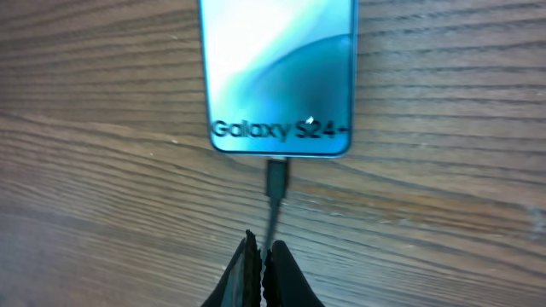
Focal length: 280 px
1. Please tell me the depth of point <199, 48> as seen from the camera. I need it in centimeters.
15.0 cm.
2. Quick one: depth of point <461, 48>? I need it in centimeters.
12.3 cm.
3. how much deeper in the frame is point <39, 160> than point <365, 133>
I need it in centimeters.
5.4 cm.
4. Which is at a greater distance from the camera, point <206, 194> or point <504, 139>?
Point <206, 194>.
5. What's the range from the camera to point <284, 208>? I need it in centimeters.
16.1 cm.
